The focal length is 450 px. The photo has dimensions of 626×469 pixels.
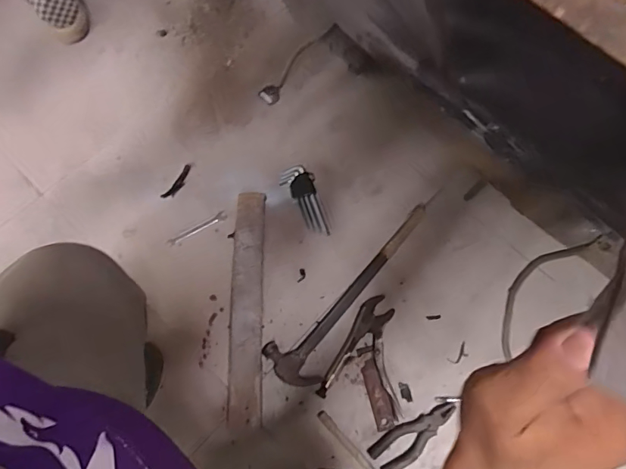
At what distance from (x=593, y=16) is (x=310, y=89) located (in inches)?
35.25

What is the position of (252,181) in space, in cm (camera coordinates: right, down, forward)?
(-12.8, -11.3, 95.5)

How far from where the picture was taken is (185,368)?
32.56 inches

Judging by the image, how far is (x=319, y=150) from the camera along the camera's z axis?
0.978m

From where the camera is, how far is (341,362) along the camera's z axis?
0.839 m

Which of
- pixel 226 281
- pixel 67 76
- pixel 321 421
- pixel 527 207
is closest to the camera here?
pixel 527 207

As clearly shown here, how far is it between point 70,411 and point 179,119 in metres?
0.759

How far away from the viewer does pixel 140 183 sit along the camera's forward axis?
94.7 cm

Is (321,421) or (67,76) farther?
(67,76)

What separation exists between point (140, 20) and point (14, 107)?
1.125ft

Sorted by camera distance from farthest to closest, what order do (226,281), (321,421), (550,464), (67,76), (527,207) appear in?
(67,76) → (226,281) → (321,421) → (527,207) → (550,464)

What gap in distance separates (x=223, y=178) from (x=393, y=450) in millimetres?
618

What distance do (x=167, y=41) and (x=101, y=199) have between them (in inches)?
16.20

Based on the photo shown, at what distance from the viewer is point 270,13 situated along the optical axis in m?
1.100

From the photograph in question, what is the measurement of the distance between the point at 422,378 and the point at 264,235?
404mm

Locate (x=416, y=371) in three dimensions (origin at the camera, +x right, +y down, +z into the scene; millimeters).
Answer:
(193, 256, 840)

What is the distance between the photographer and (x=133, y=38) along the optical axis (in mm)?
1048

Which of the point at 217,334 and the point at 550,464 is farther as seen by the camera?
the point at 217,334

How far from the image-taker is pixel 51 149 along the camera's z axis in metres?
0.961

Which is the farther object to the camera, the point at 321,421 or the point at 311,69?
the point at 311,69

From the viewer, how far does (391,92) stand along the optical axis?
0.991 metres

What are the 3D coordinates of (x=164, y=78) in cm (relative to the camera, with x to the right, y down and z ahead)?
(-33.7, -35.5, 102.8)

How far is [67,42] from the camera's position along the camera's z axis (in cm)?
103.8
